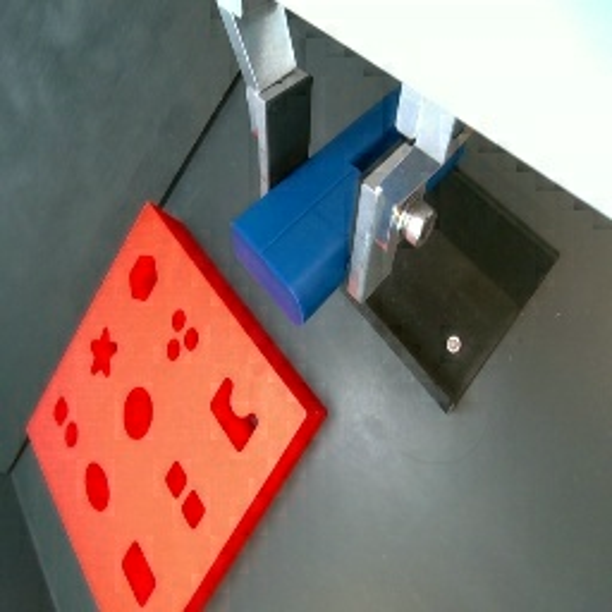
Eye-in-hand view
1. Which is nearer in depth, the point at (106,51) or the point at (412,343)?
the point at (412,343)
2. How much distance lies between the point at (113,101) and the point at (34,302), point to point? Roughly is fine.
about 19 centimetres
3. Which is nearer in depth, the point at (438,276) or the point at (113,101)?
the point at (438,276)
4. Quick sanity check: the point at (34,302) more than 90 centimetres out from the camera? Write 1 for yes and 0 for no.
0
5. Give the depth of the point at (166,443) relative to the camera. Roughly is fine.
about 32 centimetres
6. Estimate how far from the lens the point at (41,405) is. Roughly is fine.
about 39 centimetres
7. Distance, the point at (106,51) to the point at (438,276)? Roughly is fine.
about 35 centimetres
